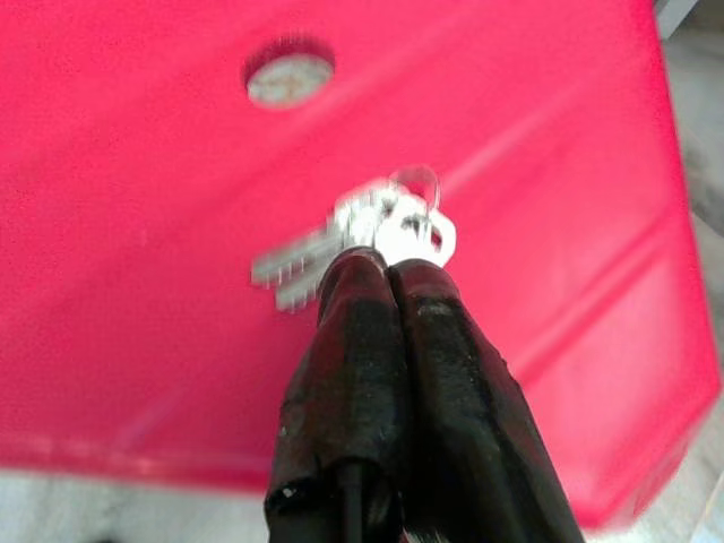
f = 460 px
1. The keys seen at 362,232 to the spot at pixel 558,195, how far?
0.065 m.
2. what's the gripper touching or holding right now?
a bunch of silver keys
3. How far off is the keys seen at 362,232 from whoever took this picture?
0.131 m.
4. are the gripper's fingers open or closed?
closed, or nearly so
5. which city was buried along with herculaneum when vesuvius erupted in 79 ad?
pompeii
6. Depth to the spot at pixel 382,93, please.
0.149 m.
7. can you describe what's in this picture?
a black two-fingered gripper is at a small bunch of silver keys on a ring, over a bright pinkish-red plastic surface with a round hole in it.
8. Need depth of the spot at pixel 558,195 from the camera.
0.144 m.
